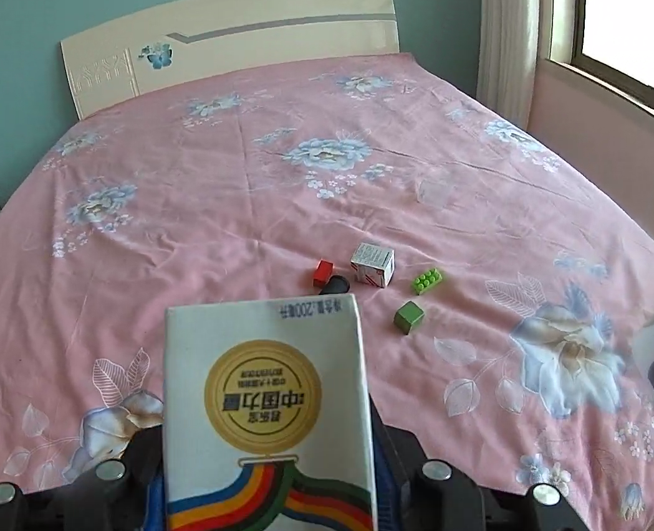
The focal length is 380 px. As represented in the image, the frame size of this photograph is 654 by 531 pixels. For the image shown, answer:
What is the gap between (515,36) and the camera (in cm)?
153.4

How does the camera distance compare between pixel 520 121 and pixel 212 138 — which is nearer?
pixel 212 138

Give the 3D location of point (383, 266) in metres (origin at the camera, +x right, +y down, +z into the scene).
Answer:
(0.085, 0.000, 0.569)

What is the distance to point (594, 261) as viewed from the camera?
615 millimetres

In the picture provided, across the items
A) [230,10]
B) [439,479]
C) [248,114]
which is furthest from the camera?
[230,10]

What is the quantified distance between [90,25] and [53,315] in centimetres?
181.8

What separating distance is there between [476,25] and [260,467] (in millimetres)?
2547

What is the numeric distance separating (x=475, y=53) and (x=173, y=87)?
5.858 ft

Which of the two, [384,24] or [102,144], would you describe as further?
[384,24]

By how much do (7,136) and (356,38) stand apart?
7.089 ft

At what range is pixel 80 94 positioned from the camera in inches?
63.59

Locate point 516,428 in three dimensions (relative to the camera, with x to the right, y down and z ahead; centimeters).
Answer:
(23.7, 18.9, 39.2)

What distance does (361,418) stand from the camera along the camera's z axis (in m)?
0.082

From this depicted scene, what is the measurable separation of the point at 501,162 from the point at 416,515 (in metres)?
1.008

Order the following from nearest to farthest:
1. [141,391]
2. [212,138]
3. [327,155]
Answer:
[141,391], [327,155], [212,138]

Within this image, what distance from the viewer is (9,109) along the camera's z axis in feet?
5.115

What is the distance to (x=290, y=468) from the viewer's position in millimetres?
75

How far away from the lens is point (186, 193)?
34.05 inches

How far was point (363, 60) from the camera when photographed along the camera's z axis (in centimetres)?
177.9

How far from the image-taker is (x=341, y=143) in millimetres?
1014

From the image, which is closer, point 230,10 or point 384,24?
point 230,10

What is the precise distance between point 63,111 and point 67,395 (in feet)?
6.683

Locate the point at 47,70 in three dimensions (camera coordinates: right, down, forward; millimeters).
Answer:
(-1513, -1180, 1523)
